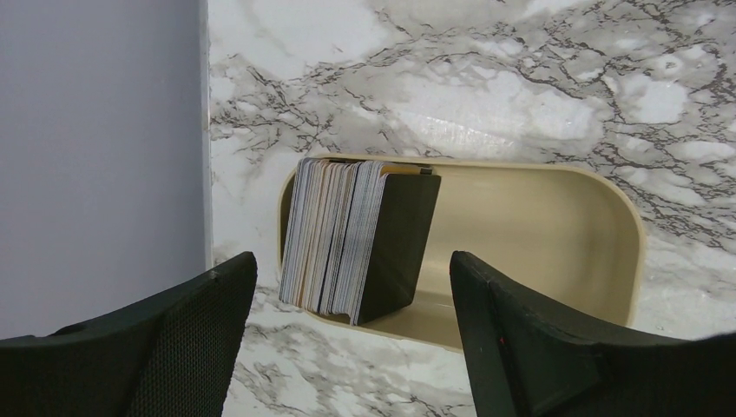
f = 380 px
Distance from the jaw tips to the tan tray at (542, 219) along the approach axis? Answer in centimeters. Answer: 5.1 centimeters.
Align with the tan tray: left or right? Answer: Right.
